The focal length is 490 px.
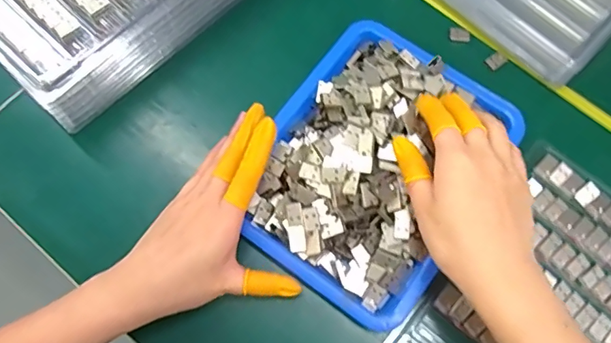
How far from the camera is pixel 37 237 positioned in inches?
17.91

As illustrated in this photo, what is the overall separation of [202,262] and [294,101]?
5.98 inches

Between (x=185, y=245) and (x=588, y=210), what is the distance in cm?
32.0

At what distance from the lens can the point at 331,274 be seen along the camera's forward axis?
385 millimetres

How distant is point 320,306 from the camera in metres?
0.389

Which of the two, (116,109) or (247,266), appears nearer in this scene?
(247,266)

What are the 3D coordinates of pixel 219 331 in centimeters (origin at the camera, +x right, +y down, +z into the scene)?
(-6.7, 12.5, 38.1)

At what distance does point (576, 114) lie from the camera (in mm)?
437

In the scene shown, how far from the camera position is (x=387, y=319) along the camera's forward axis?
0.355 metres

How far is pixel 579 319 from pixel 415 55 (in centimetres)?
24.8

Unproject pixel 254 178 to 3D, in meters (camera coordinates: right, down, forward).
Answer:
(-0.037, 0.005, 0.352)

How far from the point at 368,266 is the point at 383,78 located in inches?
6.03

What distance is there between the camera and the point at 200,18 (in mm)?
444

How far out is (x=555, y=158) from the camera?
0.404 metres

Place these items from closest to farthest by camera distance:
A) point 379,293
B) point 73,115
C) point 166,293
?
point 166,293
point 379,293
point 73,115

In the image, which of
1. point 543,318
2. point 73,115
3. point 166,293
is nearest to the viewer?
point 543,318

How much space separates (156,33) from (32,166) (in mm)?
168

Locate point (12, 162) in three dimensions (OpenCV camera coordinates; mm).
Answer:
(-262, -8, 442)

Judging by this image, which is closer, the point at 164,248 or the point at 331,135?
the point at 164,248

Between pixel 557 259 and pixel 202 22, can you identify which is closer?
pixel 557 259

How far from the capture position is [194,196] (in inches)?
14.60

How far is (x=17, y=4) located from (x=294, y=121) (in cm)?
23.5

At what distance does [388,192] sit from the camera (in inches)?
14.67
